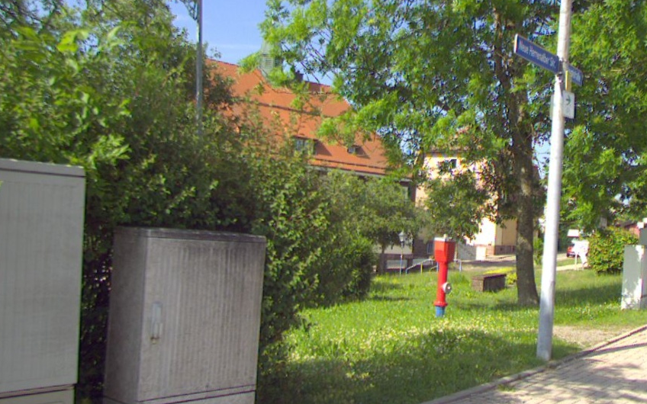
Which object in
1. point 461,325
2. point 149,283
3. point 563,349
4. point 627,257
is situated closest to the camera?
point 149,283

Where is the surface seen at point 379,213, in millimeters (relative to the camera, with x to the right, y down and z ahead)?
(4539, 895, 60021)

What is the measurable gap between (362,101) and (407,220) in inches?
1783

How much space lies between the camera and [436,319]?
36.5ft

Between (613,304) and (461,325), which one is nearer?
(461,325)

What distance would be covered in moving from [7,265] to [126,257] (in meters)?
0.72

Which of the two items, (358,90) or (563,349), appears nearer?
(563,349)

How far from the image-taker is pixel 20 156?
11.9 feet

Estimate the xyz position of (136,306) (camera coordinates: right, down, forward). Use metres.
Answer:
(-0.93, 0.50, 3.83)

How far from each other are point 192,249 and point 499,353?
4.74 meters

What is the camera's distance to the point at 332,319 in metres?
11.8

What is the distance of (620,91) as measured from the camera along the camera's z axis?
37.2ft

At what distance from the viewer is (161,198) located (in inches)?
165

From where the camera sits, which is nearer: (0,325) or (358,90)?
(0,325)

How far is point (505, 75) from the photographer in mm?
14010

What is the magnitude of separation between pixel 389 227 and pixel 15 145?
177ft

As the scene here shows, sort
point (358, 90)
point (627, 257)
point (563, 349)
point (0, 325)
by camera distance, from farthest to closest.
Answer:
1. point (358, 90)
2. point (627, 257)
3. point (563, 349)
4. point (0, 325)

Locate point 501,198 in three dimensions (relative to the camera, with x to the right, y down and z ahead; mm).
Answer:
(4549, -88, 19052)

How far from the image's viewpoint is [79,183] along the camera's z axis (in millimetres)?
3640

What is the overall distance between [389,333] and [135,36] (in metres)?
5.27

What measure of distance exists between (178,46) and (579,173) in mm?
8373

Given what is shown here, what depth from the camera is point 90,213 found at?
3912 mm

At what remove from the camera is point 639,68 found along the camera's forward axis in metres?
12.7
